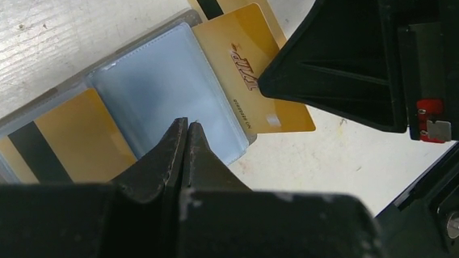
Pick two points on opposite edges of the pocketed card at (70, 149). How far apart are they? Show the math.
Real span: about 5.3 cm
Edges: (20, 179), (115, 124)
Apparent span = sqrt((115 - 20)^2 + (179 - 124)^2) = 110 px
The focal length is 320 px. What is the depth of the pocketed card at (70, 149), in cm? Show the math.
Depth = focal length * real span / apparent span = 320 * 5.3 / 110 = 15.4 cm
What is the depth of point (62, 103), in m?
0.162
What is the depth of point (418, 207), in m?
0.327
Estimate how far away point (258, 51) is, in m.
0.179
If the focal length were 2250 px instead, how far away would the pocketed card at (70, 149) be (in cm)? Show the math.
Depth = focal length * real span / apparent span = 2250 * 5.3 / 110 = 108.4 cm
